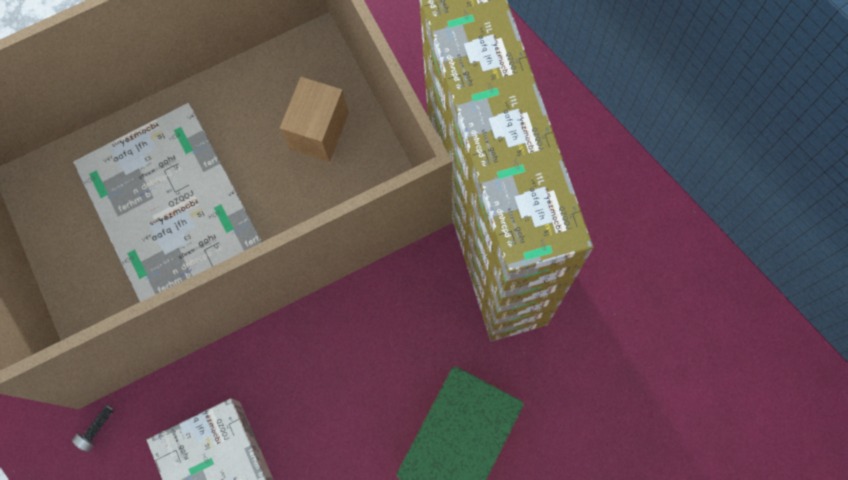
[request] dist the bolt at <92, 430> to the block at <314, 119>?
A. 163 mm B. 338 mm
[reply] B. 338 mm
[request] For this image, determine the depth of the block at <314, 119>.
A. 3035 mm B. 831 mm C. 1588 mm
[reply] B. 831 mm
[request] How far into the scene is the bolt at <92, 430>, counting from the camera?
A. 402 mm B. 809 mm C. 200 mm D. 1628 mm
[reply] B. 809 mm
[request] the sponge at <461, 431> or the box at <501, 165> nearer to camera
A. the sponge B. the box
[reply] B. the box
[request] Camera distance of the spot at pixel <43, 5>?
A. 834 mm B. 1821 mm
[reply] B. 1821 mm
